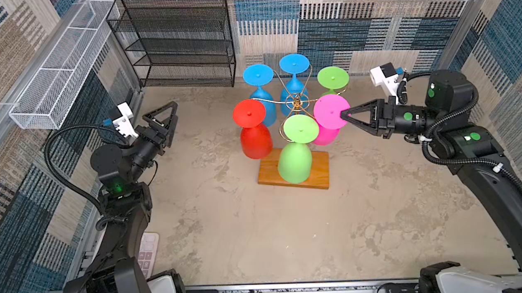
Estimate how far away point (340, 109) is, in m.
0.646
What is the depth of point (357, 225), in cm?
87.1
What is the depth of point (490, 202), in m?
0.477
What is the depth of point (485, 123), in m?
1.006
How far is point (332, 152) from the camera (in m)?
1.016
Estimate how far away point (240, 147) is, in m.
0.806
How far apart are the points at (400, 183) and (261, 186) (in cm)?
42.2
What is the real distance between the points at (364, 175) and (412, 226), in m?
0.188
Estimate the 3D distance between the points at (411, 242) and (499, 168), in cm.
45.3
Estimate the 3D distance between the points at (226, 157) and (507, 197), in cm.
74.7
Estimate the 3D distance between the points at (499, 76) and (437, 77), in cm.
53.7
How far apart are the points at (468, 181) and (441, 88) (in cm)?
15.8
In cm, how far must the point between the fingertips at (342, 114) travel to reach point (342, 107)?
1.5
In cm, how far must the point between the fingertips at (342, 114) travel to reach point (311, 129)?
7.1
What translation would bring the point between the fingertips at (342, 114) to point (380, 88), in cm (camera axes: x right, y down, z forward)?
8.5, -5.6, 1.5
